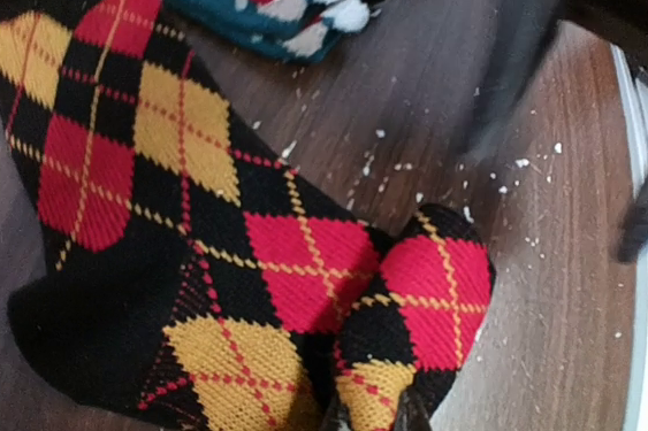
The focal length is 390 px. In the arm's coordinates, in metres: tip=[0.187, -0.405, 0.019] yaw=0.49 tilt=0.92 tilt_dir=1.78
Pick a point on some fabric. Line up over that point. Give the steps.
Fabric: pixel (213, 297)
Spot straight below the gripper: (374, 406)
Gap right in the image ~ -0.044 m
Gap up in the image ~ 0.027 m
Image right, in the arm's axes = (cos(yaw), sin(yaw)) = (cos(0.49), sin(0.49)) = (0.882, 0.471)
Image up, in the arm's axes = (-sin(yaw), cos(yaw)) = (-0.471, 0.882)
Move = gap right * image right + gap up * image up = -0.044 * (0.882, 0.471) + 0.027 * (-0.471, 0.882) = (-0.052, 0.003) m
Target = tip + move = (0.187, -0.405) + (-0.052, 0.003) = (0.135, -0.402) m
Distance to move = sqrt((-0.052)**2 + 0.003**2) = 0.052 m
Lined up before the move (within 0.02 m)? 0.052 >= 0.02, so no
